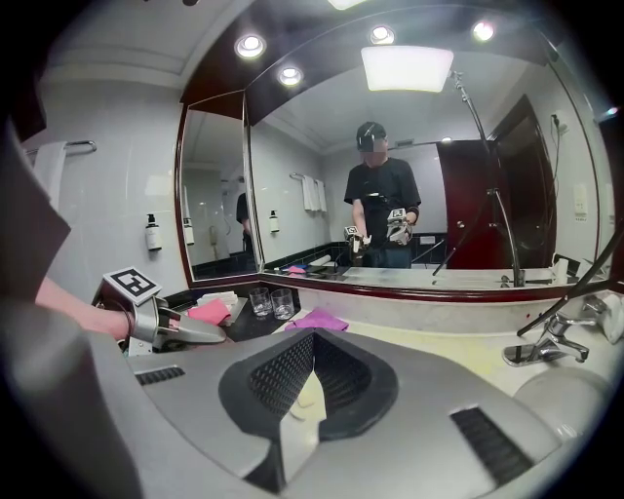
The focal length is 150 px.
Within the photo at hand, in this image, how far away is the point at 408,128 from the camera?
1.260 metres

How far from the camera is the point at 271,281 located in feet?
2.018

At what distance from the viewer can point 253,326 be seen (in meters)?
0.471

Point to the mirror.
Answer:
(292, 194)

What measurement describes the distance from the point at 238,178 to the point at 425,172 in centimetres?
267.1

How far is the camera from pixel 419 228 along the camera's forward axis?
1.895m

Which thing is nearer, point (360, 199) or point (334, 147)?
point (360, 199)

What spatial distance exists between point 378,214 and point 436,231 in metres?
1.599

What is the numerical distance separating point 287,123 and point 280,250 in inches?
49.12

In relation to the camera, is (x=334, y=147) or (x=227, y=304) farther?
(x=334, y=147)

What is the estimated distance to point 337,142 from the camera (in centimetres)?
159.4

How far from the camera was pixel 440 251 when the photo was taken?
6.166 ft

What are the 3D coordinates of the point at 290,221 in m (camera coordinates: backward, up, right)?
(-1.302, 0.285, -0.216)

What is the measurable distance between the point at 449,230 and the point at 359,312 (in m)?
1.500

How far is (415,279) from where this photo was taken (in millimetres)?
692

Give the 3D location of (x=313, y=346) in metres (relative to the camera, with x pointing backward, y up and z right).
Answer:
(-0.098, -0.069, 0.000)

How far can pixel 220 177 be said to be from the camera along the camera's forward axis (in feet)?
5.573

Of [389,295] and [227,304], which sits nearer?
[389,295]
